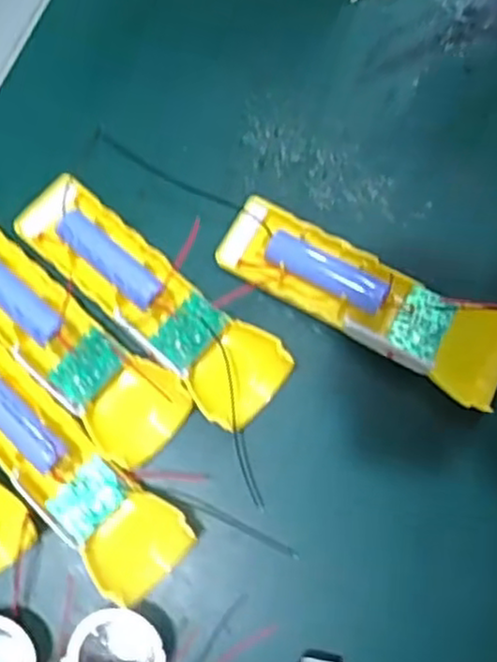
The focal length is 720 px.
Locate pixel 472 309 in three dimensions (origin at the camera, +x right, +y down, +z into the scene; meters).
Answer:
(0.114, -0.011, 0.371)

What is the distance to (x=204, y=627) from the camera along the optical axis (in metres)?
0.36

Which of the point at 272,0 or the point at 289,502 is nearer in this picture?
the point at 289,502

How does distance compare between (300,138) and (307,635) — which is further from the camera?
(300,138)

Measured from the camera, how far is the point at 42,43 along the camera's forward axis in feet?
1.42

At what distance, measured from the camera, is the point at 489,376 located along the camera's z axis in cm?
37.6

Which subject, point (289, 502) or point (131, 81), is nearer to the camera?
point (289, 502)

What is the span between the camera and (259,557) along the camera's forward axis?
1.200 feet

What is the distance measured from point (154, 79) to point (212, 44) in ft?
0.13

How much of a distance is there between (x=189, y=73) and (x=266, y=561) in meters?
0.28

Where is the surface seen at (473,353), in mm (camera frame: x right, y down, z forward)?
(116, 12, 376)

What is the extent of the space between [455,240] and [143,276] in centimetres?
17.2

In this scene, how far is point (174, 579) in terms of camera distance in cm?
36.8

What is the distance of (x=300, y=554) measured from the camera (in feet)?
1.20

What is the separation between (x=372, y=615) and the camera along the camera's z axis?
36.1cm

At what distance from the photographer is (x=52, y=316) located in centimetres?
36.6

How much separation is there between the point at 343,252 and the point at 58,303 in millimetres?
155

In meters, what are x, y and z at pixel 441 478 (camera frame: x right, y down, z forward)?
(0.099, 0.076, 0.371)

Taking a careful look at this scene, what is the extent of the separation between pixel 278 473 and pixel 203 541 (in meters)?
0.05

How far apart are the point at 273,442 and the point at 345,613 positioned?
0.09 m

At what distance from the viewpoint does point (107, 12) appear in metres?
0.44
